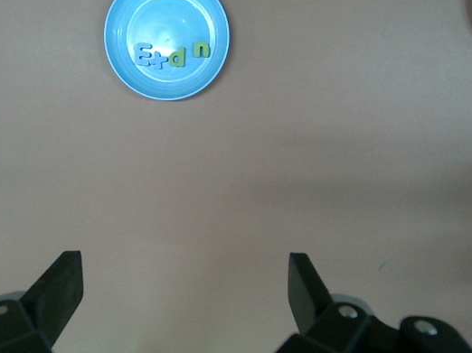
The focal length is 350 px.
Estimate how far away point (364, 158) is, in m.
0.597
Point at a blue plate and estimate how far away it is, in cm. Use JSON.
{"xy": [166, 23], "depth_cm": 57.1}
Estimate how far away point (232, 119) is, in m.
0.594
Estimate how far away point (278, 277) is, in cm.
63.2
